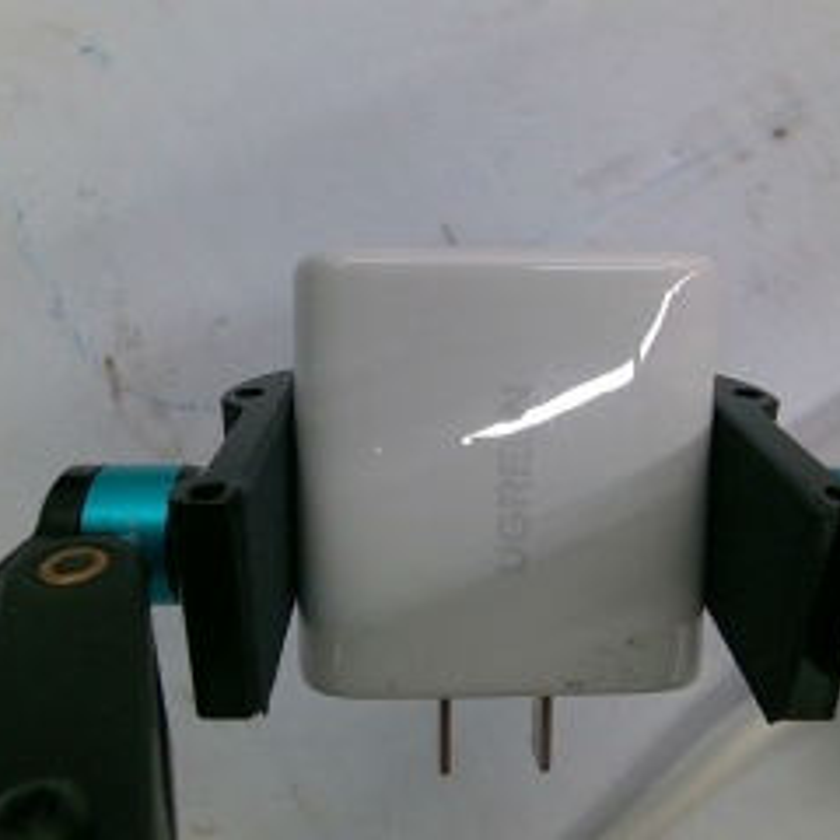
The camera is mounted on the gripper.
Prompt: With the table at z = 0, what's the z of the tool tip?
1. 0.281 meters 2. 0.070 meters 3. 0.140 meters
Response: 2

